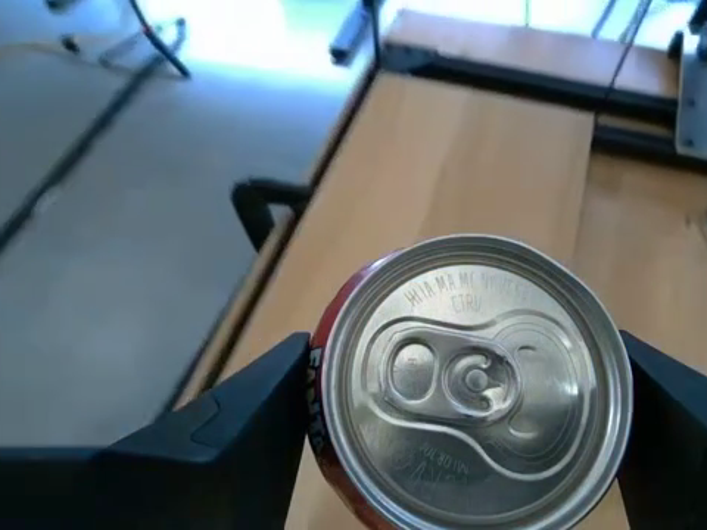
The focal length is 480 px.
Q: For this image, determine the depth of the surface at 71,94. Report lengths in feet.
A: 6.2 feet or so.
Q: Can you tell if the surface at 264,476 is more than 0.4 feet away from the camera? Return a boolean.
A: False
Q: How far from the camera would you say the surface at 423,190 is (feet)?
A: I'd say 1.2 feet.
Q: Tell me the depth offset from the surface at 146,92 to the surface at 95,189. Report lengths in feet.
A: -0.8 feet, approximately.
